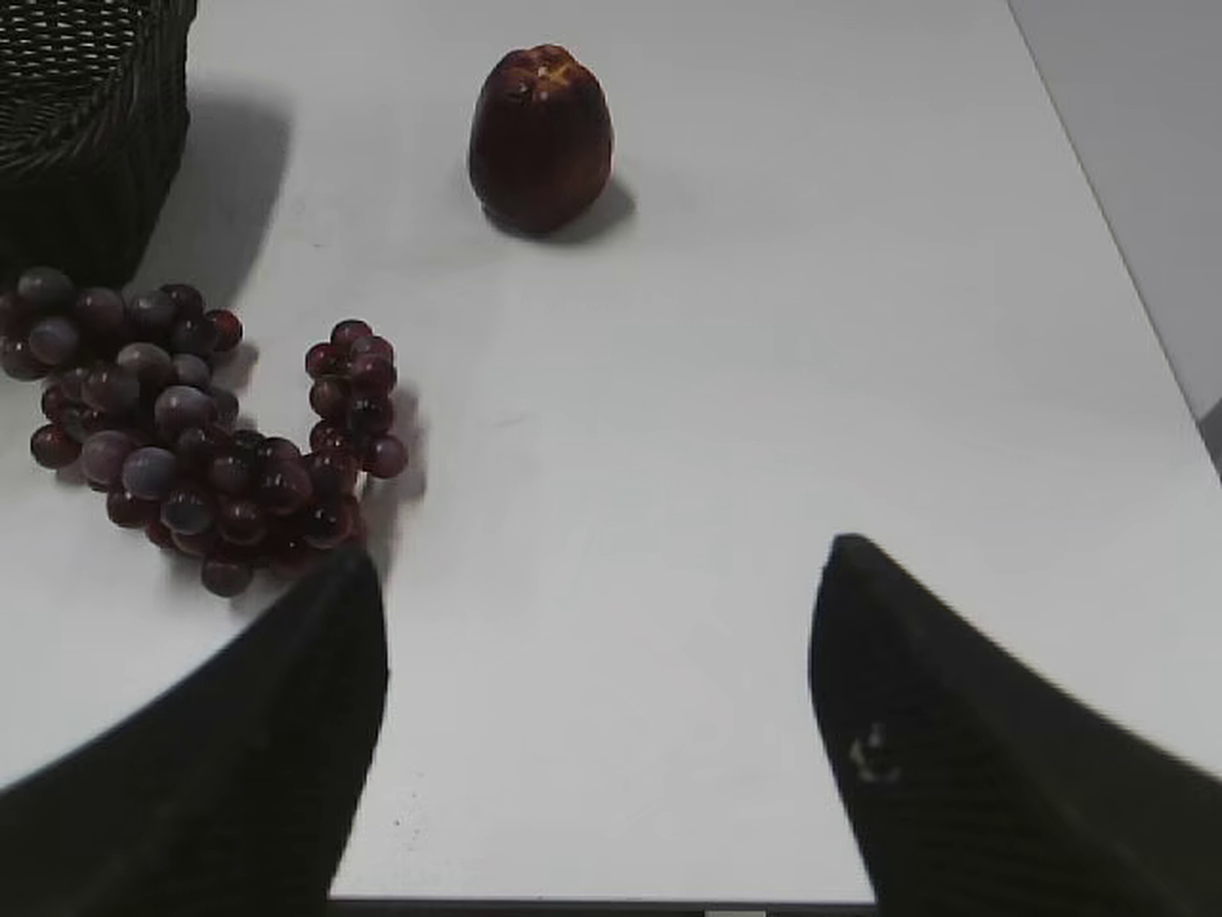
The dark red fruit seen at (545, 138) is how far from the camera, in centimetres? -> 40.2 centimetres
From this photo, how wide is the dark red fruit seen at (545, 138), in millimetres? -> 64 millimetres
